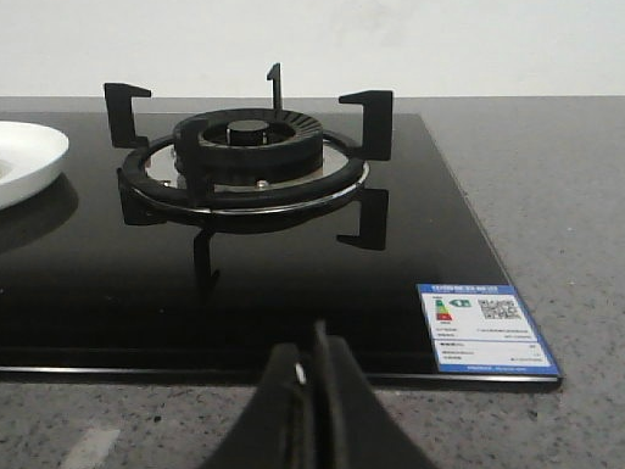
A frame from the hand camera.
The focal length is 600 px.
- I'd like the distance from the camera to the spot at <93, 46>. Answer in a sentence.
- Measured from the camera, the spot at <93, 46> is 68.2 cm away.
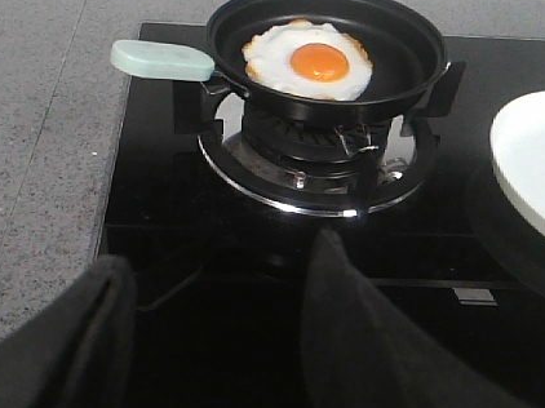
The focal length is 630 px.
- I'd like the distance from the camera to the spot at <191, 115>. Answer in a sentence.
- Measured from the camera, the spot at <191, 115> is 44.5 cm away.
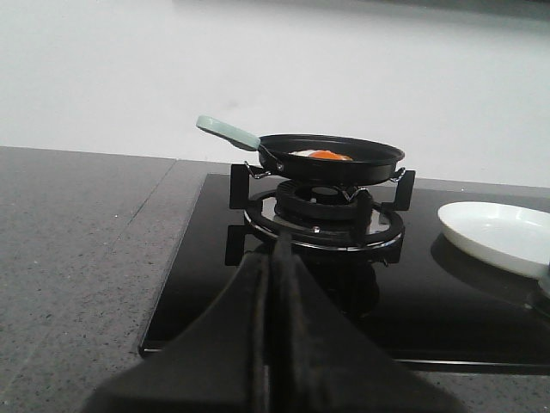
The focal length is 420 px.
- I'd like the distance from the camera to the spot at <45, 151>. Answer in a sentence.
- Measured from the camera, the spot at <45, 151> is 70.9 cm away.
